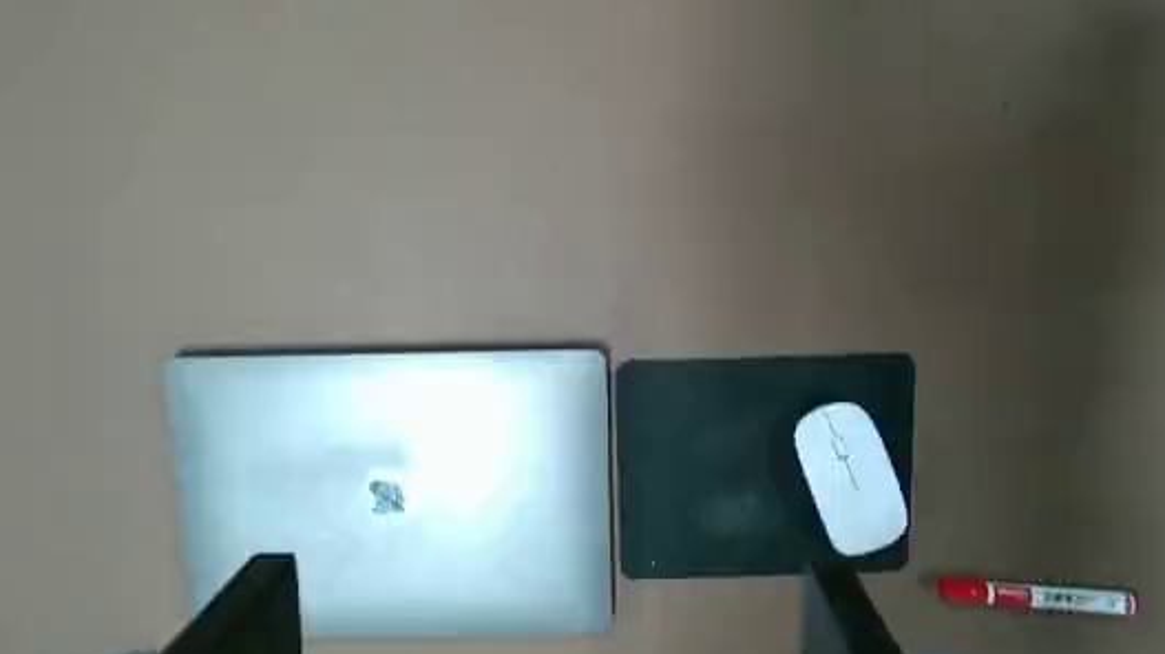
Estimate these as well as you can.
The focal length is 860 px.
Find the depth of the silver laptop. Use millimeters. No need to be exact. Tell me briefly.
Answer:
Roughly 601 mm from the viewpoint.
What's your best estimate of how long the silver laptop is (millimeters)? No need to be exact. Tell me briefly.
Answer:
Around 303 mm long.
